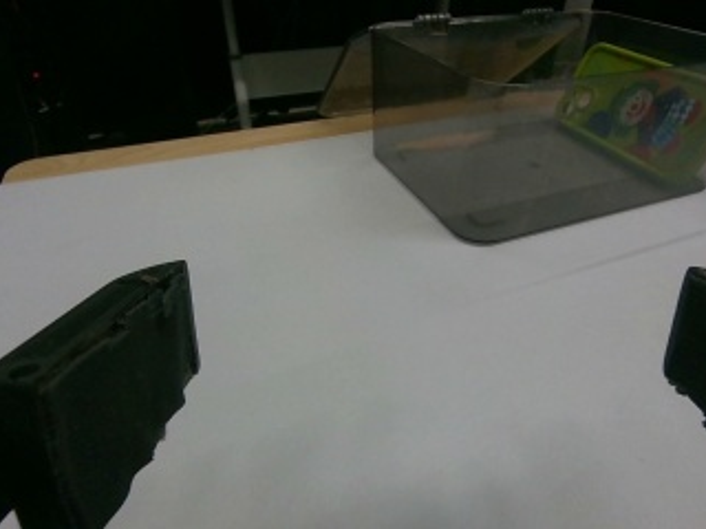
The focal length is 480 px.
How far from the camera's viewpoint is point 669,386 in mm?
203

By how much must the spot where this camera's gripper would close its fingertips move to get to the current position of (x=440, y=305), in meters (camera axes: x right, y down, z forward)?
(0.029, 0.014, 0.139)

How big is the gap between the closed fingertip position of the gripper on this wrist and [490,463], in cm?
10.2

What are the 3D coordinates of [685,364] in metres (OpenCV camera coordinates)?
(0.058, 0.018, 0.079)

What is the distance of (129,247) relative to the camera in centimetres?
30.1

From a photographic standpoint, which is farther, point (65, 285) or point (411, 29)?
point (411, 29)

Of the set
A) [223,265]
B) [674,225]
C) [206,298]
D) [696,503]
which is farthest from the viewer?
[674,225]

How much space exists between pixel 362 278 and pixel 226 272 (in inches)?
3.09

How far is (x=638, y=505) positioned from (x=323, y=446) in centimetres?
11.7

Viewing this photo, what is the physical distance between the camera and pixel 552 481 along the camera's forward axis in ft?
0.56

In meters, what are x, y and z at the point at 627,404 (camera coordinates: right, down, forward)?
(0.118, 0.060, 0.197)

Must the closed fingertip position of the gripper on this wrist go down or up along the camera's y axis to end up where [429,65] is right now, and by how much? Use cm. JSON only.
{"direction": "up", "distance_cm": 12.4}

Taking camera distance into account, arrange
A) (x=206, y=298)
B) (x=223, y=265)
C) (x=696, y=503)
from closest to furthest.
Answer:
(x=696, y=503) < (x=206, y=298) < (x=223, y=265)

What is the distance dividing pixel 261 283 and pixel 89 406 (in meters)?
0.21

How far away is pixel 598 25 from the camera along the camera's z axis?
0.41 m

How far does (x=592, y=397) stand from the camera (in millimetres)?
201

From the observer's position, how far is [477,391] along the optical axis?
0.676 ft

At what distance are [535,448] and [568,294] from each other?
0.337ft

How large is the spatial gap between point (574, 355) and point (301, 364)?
12.9cm

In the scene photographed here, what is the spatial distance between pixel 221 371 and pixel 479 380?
0.382 ft

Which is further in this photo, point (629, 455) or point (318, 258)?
point (318, 258)

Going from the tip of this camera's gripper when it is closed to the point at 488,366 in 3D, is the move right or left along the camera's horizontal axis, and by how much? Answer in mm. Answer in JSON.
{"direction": "right", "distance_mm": 45}

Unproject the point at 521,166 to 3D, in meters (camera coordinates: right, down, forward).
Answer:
(0.096, -0.056, 0.265)

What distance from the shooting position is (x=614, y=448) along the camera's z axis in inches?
7.13

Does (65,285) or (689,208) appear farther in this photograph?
(689,208)

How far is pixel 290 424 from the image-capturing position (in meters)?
0.20

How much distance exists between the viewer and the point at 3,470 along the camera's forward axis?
5.9cm
